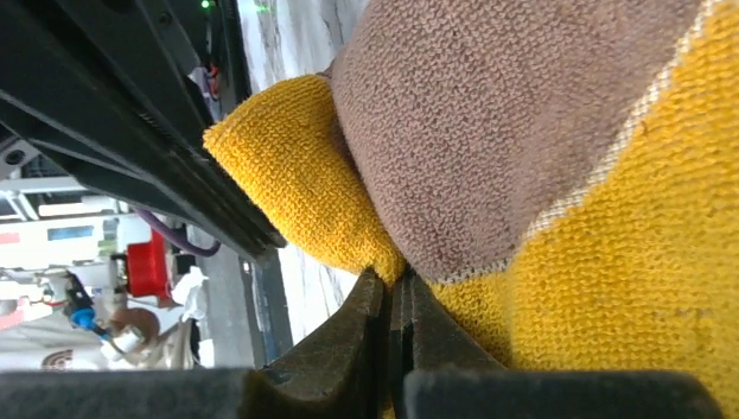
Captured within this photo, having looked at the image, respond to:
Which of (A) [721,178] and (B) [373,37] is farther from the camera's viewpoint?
(B) [373,37]

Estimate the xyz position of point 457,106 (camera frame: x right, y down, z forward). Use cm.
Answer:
(1.7, -2.0, 9.8)

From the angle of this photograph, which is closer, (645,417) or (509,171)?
(645,417)

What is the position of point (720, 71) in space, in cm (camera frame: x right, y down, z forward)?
(4.3, -1.7, 5.8)

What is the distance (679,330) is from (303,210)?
89 mm

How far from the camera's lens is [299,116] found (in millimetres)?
133

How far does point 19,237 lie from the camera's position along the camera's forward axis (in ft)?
8.178

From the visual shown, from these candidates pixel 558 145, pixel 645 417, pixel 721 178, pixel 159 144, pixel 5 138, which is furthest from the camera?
pixel 5 138

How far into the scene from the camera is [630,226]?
0.071m

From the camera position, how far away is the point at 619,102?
0.232ft

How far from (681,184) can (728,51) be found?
1.7 centimetres

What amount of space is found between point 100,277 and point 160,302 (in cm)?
12.4

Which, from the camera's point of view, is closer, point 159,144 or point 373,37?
point 373,37

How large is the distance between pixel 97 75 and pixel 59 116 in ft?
0.046

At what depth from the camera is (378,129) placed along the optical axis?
11.5cm

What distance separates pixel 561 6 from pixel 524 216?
0.114 ft

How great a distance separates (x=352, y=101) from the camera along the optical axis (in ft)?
0.401

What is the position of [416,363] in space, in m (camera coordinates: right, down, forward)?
(0.007, 0.024, 0.078)

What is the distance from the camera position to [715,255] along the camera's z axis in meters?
0.061

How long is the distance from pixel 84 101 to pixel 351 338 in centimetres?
9.4

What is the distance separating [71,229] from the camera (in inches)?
98.48

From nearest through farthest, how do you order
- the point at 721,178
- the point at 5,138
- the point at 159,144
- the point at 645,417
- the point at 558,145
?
the point at 645,417, the point at 721,178, the point at 558,145, the point at 159,144, the point at 5,138

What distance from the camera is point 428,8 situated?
3.75 inches
